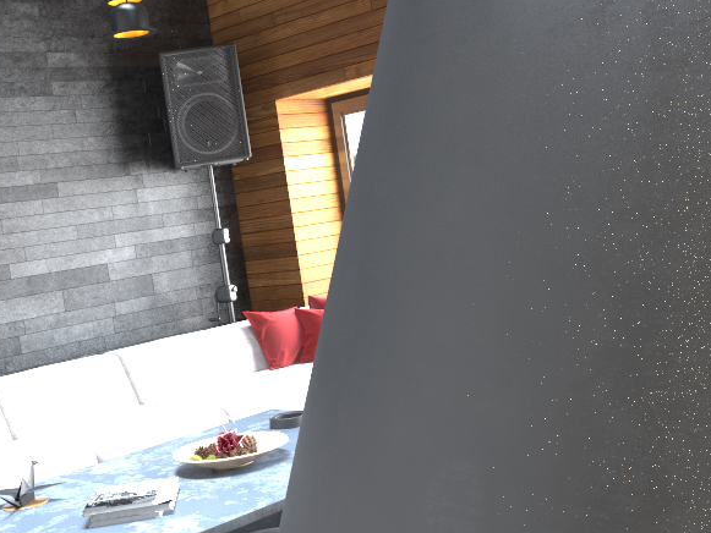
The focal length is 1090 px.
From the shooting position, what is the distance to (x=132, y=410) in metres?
5.04

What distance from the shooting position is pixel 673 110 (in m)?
0.51

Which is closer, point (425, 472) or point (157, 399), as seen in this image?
point (425, 472)

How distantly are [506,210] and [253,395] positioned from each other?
449cm

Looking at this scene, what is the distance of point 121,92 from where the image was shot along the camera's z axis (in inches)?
255

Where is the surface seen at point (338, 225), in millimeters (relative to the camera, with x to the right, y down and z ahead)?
(-113, -267, 7049)

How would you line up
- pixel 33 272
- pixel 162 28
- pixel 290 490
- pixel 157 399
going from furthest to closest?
pixel 162 28
pixel 33 272
pixel 157 399
pixel 290 490

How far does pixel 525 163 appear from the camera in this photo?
0.57 meters

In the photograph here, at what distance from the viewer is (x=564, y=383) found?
521 millimetres

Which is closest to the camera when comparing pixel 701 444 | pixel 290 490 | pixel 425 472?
pixel 701 444

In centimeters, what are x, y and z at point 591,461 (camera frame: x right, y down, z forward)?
(11, 9, 50)

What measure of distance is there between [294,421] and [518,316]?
144 inches

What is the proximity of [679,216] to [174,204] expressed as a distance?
6.36 metres

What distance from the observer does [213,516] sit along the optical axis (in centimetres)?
305

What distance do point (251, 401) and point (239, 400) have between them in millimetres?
57

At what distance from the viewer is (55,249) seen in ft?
19.9

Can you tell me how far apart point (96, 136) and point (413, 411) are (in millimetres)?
5980

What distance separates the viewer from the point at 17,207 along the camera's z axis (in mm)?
5910

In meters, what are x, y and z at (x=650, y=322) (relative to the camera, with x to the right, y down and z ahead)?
(0.13, 0.02, 0.49)

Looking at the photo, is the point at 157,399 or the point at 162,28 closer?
the point at 157,399

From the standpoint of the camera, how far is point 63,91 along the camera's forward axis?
617cm

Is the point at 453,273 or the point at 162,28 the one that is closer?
the point at 453,273

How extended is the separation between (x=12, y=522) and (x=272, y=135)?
3881 mm
